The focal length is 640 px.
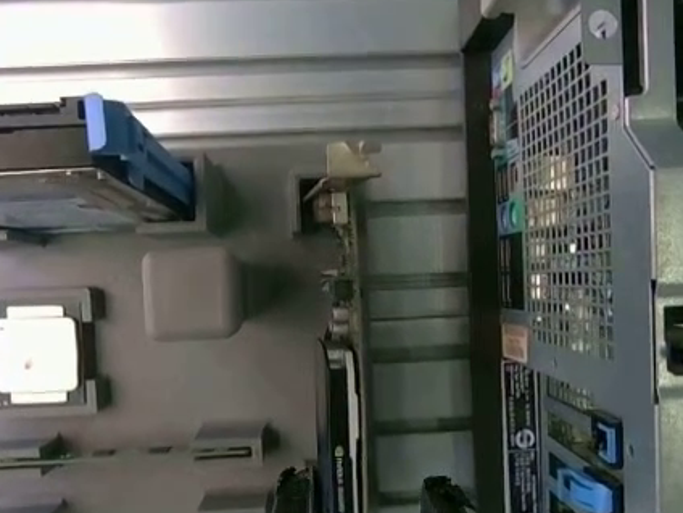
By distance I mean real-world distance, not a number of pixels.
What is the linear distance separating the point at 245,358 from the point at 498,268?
0.141 meters

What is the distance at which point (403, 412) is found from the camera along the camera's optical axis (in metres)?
0.345

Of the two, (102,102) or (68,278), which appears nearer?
(102,102)

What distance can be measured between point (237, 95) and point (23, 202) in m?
0.147

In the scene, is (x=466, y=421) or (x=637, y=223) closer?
(x=637, y=223)

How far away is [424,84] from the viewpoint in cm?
35.2

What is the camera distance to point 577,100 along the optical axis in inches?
9.11

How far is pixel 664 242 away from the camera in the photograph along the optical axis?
0.180 meters

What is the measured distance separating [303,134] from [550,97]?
0.458ft

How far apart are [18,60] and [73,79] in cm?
3.1

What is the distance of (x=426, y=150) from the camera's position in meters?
0.351

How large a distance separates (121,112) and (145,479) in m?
0.216

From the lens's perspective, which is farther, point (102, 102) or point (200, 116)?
point (200, 116)

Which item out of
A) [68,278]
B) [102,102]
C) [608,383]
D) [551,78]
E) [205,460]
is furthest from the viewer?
[68,278]

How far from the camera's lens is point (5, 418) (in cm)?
32.5

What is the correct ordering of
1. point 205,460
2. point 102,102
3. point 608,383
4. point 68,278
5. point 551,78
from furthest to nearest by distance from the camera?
point 68,278, point 205,460, point 551,78, point 608,383, point 102,102

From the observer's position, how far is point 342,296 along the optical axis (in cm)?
26.9

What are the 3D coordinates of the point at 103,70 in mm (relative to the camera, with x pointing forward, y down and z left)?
(347, -100, 128)

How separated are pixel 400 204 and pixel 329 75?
80 mm

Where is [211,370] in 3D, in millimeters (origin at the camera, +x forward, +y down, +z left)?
(336, 61, 69)

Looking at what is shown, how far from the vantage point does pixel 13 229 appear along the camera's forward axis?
0.304m

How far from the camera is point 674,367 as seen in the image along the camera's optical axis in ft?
0.585

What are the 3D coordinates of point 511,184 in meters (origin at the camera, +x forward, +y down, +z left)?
(0.310, -0.034, -0.082)
